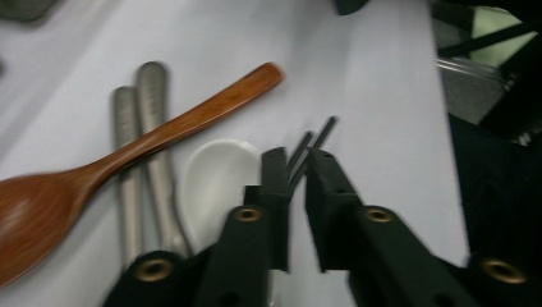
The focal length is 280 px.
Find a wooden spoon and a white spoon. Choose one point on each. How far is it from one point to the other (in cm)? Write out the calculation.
Wooden spoon: at (129, 156), depth ~ 12.6 cm
White spoon: at (212, 183), depth ~ 11.9 cm
Offset across the image ~ 4.1 cm
Depth offset = 12.6 - 11.9 = 0.7 cm
Distance = sqrt(offset across the image**2 + depth offset**2) = sqrt(4.1**2 + 0.7**2) = 4.2 cm
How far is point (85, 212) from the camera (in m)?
0.124
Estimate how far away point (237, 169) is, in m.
0.124
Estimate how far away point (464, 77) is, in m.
0.999
